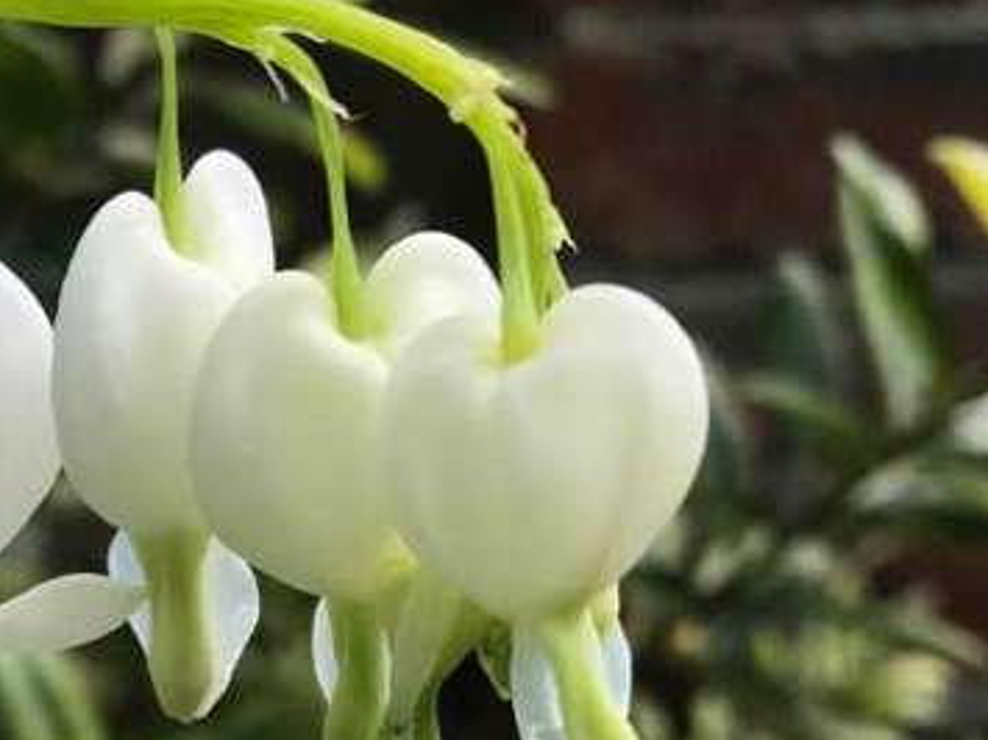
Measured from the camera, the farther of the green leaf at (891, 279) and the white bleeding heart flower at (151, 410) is the green leaf.
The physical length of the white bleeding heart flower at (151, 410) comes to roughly three centimetres.
